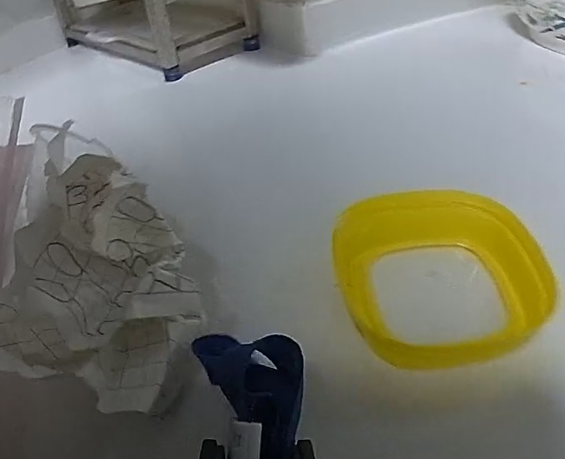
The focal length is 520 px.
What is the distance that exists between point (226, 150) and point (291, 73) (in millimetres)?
102

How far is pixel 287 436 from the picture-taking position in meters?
0.111

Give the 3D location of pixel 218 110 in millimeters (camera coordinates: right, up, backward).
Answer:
(-36, 71, -298)

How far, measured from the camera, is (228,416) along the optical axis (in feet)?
0.467

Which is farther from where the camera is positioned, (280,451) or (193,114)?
(193,114)

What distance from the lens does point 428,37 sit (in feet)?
1.259

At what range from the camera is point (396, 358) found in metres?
0.151

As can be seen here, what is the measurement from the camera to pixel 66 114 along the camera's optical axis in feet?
1.088

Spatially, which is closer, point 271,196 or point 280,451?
point 280,451

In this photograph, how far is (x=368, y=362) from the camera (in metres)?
0.154

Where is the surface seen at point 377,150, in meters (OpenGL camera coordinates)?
(0.046, 0.040, -0.249)

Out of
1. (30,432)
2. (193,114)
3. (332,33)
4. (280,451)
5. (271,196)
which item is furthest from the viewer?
(332,33)

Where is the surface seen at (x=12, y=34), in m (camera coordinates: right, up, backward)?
(-0.262, 0.211, -0.444)

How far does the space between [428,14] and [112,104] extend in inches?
10.88

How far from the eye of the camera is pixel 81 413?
0.482 feet

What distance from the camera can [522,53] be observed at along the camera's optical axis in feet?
1.185

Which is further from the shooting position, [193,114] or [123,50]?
[123,50]

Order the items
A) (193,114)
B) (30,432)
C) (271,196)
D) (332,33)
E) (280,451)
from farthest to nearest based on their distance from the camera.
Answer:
(332,33) → (193,114) → (271,196) → (30,432) → (280,451)

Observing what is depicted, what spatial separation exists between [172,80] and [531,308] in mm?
281

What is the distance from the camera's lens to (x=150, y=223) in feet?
0.439

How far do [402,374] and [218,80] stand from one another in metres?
0.249

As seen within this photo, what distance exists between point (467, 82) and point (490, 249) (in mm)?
174

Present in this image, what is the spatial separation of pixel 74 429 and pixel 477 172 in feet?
0.659
